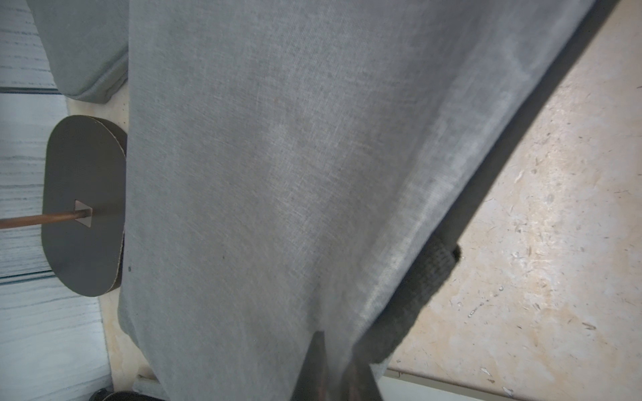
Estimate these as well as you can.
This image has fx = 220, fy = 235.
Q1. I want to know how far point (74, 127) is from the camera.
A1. 0.263 meters

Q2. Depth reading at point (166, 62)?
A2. 0.144 meters

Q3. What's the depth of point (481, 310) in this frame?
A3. 0.177 meters

